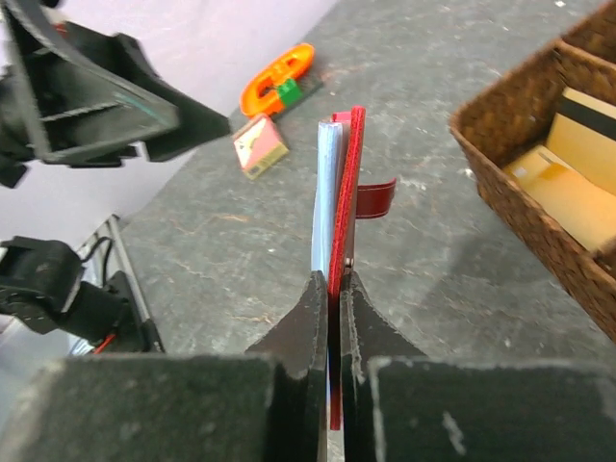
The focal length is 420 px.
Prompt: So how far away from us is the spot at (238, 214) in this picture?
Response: Estimated at 0.547 meters.

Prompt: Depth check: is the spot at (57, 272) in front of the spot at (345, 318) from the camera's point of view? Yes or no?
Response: No

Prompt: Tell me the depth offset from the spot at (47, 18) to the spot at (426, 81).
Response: The gap is 0.207 meters.

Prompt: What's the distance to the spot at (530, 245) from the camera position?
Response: The depth is 0.274 meters.

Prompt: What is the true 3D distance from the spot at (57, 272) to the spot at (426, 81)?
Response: Roughly 0.464 meters.

